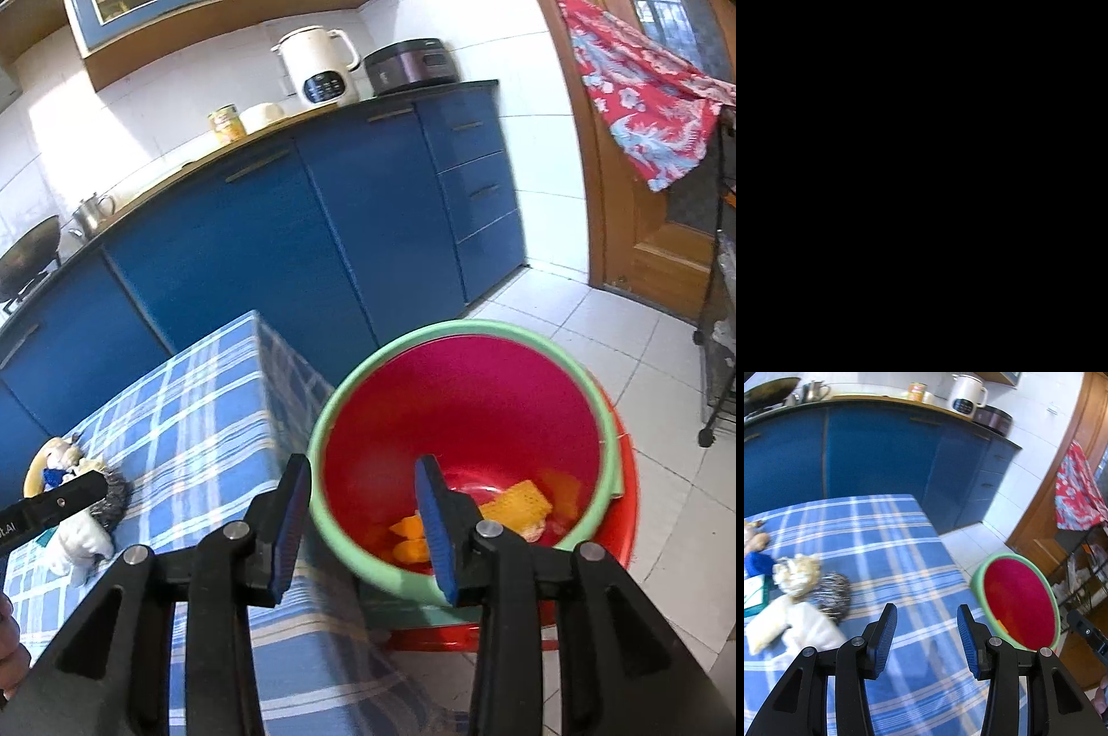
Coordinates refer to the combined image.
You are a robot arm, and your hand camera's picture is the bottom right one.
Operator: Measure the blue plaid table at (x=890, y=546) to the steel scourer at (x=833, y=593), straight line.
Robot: 13.4 cm.
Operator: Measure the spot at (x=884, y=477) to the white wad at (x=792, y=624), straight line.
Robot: 62.2 cm.
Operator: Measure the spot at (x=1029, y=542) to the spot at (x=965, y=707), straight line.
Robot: 135.8 cm.
